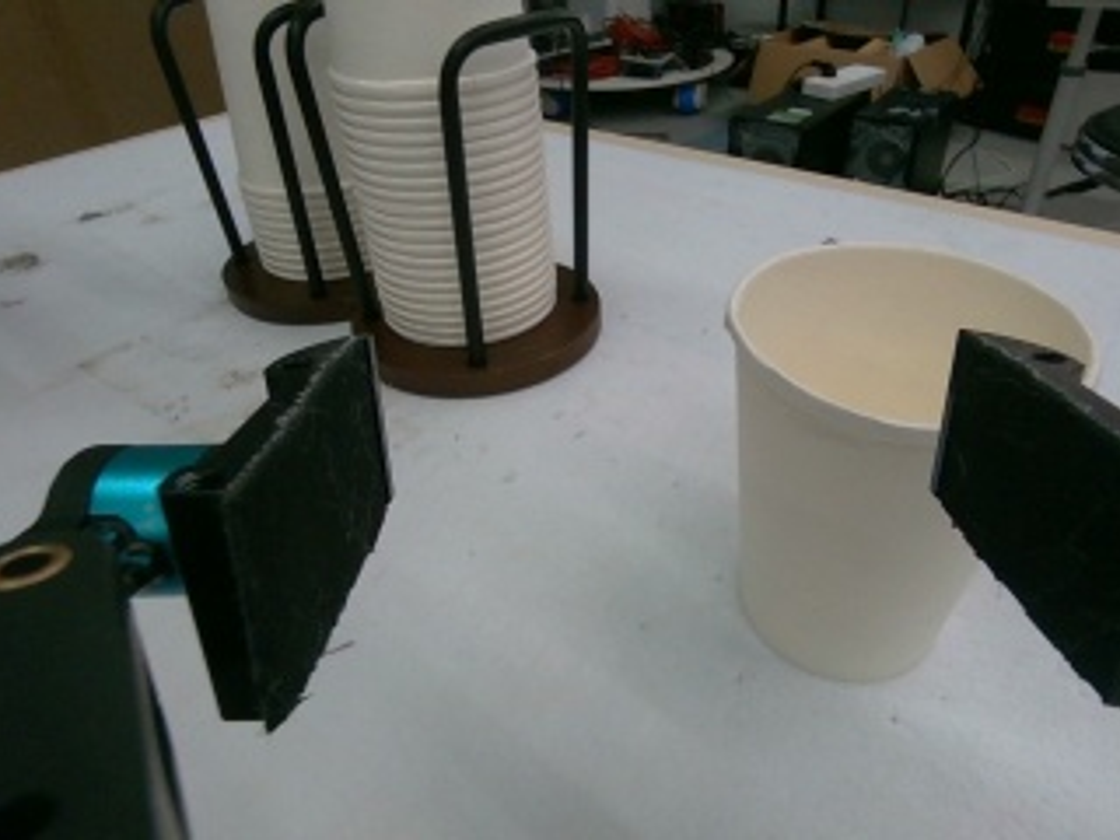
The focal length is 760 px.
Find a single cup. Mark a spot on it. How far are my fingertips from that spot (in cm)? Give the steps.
Where the fingertips would meet: at (661, 463), depth ~ 11.2 cm
Single cup: at (859, 509), depth ~ 15.2 cm
Ahead = object depth - fingertip depth = 15.2 - 11.2 = 4.0 cm
Right of the fingertips ~ 4.3 cm
Down from the fingertips ~ 1.2 cm
Total distance = sqrt(ahead**2 + right**2 + down**2) = sqrt(4.0**2 + 4.3**2 + 1.2**2) = 6.0 cm
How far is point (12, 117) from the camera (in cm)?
177.0
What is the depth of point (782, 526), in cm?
17.1
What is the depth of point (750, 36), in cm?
355.9
